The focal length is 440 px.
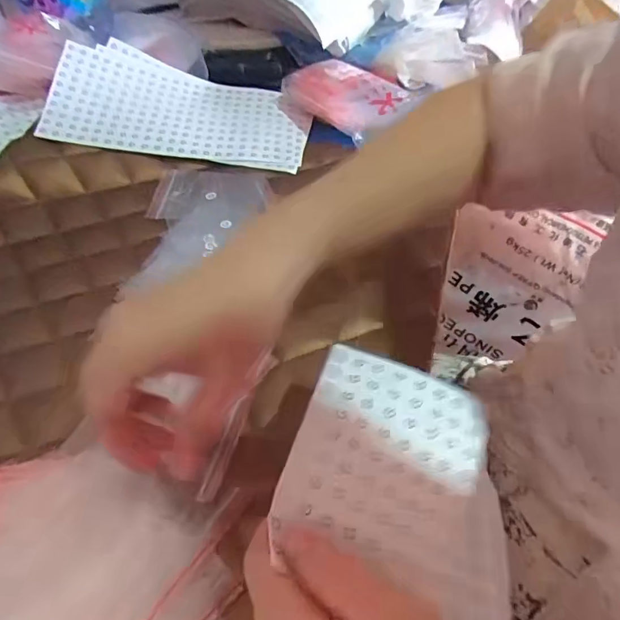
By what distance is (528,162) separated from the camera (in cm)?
24.9

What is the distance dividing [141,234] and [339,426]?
0.265 metres

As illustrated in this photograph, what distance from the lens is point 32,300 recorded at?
13.82 inches

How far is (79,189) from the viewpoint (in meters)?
0.423

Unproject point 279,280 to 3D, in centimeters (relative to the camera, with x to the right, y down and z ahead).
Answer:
(-1.4, -1.4, 20.7)

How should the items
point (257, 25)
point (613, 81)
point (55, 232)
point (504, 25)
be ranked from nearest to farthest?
point (613, 81)
point (55, 232)
point (257, 25)
point (504, 25)

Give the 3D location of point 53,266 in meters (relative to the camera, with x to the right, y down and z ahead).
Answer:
(-0.215, -0.036, 0.371)

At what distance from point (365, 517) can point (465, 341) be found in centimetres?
55.1

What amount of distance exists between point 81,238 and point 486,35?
24.44 inches

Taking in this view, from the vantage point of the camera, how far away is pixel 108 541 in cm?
23.7

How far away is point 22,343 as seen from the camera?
1.068 ft

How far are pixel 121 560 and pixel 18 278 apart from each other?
25.1cm

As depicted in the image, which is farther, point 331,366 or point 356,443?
point 331,366

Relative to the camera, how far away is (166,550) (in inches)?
9.28

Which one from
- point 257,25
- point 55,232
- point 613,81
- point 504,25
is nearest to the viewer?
point 613,81

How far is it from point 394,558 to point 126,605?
0.441ft

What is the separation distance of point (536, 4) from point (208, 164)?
1146 mm

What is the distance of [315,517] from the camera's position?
0.637 feet

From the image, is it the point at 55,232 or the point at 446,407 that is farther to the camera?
the point at 55,232

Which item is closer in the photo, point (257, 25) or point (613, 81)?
point (613, 81)

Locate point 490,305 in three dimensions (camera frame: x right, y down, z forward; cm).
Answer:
(26.5, -0.7, 65.1)

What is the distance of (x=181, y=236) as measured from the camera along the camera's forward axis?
37.9 cm

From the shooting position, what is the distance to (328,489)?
201 millimetres
